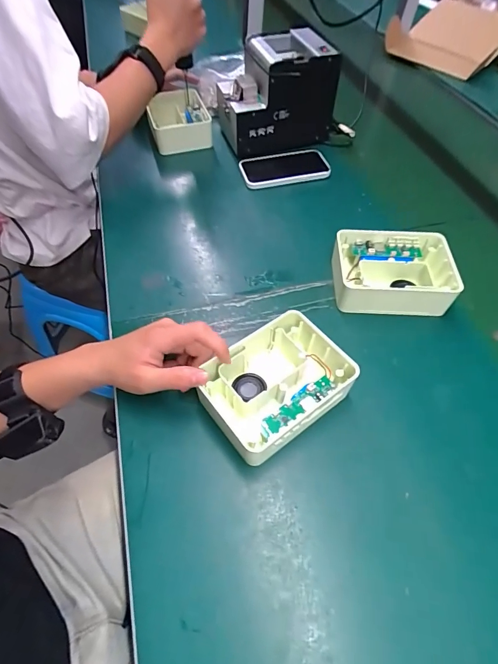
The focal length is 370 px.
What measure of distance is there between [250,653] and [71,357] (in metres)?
0.310

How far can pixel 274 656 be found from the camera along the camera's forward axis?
28.4cm

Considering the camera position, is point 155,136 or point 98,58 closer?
point 155,136

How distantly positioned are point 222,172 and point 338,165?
21.6cm

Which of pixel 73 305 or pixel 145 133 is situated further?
pixel 73 305

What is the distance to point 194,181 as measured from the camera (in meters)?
0.680

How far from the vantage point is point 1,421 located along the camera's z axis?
1.438ft

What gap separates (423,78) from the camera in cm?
92.3

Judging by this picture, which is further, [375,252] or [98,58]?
[98,58]

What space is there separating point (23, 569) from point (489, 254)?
0.747 m

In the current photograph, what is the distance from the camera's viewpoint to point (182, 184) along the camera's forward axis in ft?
2.246

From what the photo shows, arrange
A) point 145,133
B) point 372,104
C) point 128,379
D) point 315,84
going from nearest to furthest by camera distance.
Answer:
point 128,379
point 315,84
point 145,133
point 372,104

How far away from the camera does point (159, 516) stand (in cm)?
34.4

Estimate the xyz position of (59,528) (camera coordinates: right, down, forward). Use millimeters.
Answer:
(-236, 245, 466)

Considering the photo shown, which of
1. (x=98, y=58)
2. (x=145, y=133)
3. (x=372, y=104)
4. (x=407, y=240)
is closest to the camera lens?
(x=407, y=240)

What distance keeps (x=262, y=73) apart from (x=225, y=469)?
621 millimetres

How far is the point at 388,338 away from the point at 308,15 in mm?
1205

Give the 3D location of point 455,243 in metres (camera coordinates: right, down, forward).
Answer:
(0.328, -0.141, 0.595)

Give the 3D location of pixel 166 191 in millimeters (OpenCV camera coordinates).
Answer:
(-155, -264, 702)

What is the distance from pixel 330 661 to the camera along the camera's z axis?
28.7 cm

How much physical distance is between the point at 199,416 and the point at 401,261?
0.322 meters

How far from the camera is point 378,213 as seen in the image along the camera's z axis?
0.617 metres

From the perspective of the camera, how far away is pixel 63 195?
25.43 inches
